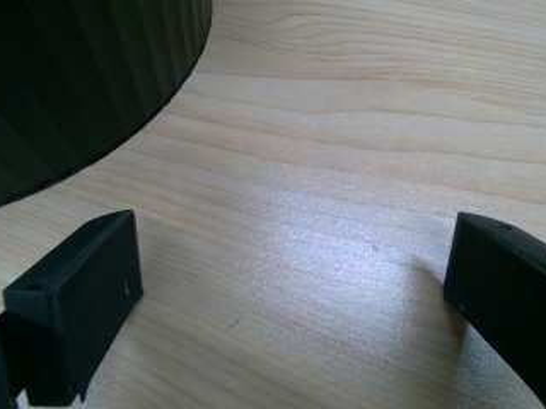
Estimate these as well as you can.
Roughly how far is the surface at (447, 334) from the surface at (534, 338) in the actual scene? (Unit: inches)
1.2 in
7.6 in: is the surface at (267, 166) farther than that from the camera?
no
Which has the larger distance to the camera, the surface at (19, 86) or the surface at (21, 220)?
the surface at (21, 220)
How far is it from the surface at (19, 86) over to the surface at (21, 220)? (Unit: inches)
1.7 in
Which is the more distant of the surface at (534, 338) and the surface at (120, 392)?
the surface at (120, 392)
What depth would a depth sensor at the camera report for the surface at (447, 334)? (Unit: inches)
3.8 in
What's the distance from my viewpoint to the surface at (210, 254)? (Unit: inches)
4.1 in
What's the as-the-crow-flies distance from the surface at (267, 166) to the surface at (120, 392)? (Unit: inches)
2.9 in
